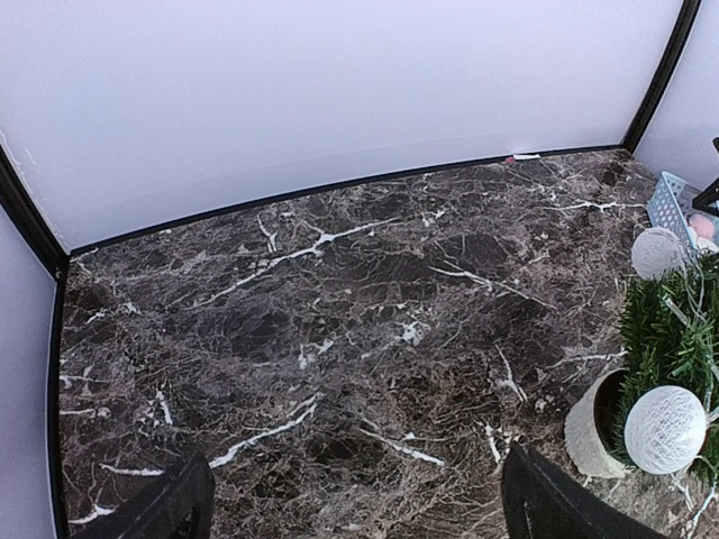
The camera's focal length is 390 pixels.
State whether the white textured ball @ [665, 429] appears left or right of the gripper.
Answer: right
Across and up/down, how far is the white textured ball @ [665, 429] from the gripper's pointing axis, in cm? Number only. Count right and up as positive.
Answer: [16.1, -4.6]
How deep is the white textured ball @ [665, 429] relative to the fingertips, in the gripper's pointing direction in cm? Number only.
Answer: 3.4
